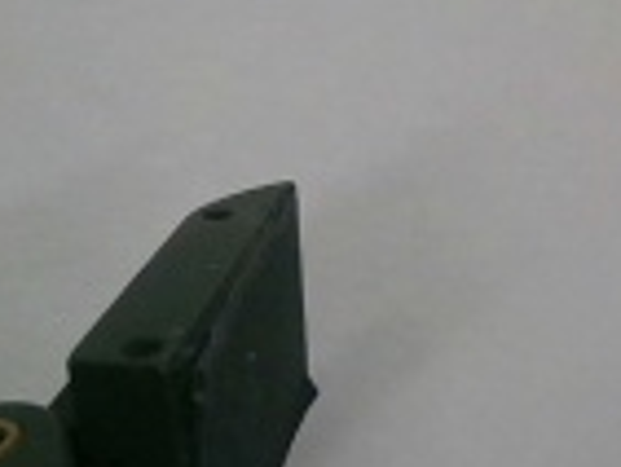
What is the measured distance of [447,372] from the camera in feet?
0.50

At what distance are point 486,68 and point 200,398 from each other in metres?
0.13

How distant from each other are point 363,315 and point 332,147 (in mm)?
30

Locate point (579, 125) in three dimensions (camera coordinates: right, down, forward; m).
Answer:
(0.053, -0.021, 0.181)

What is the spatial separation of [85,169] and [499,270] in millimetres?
68

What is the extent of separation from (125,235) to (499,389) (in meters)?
0.06

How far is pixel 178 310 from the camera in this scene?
0.08 metres

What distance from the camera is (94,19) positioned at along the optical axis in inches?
6.39

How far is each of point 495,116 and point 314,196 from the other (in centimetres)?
4.1

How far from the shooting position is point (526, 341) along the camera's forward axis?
0.16m

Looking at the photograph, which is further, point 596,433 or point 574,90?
point 574,90

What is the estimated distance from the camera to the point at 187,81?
162 mm

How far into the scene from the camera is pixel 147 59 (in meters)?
0.16

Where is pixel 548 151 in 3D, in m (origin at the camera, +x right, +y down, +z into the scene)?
(0.045, -0.015, 0.176)

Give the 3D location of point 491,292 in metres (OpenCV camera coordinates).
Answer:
(0.031, 0.010, 0.160)

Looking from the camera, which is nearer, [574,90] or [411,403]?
[411,403]

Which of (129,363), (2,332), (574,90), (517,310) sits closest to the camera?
(129,363)

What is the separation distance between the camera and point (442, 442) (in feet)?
0.48

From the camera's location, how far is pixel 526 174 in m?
0.17

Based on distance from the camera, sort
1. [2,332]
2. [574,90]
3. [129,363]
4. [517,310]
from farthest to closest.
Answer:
1. [574,90]
2. [517,310]
3. [2,332]
4. [129,363]

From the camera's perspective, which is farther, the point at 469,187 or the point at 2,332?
the point at 469,187

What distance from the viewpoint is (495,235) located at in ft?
0.54

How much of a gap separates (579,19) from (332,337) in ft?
0.30
